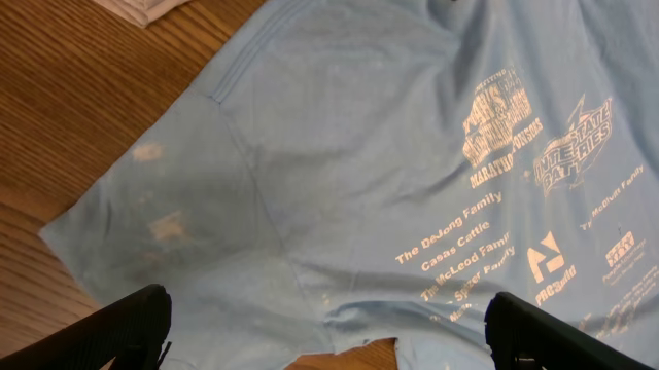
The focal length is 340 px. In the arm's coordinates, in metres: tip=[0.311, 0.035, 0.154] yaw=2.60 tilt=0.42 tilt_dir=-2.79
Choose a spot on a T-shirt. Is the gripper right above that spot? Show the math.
T-shirt: pixel (394, 165)
Spot straight below the gripper: (270, 202)
Gap right in the picture ≈ 0.101 m
Gap up in the picture ≈ 0.027 m
Picture right, in the arm's axes = (cos(yaw), sin(yaw)) = (cos(2.60), sin(2.60)) = (-0.857, 0.516)
Picture up, in the arm's axes = (-sin(yaw), cos(yaw)) = (-0.516, -0.857)
Move = gap right × picture right + gap up × picture up = 0.101 × (-0.857, 0.516) + 0.027 × (-0.516, -0.857) = (-0.100, 0.029) m
Target = tip + move = (0.311, 0.035) + (-0.100, 0.029) = (0.211, 0.064) m
Length of the move = √((-0.100)² + 0.029²) = 0.104 m
Lined up (within 0.02 m)? 0.104 ≥ 0.02, so no
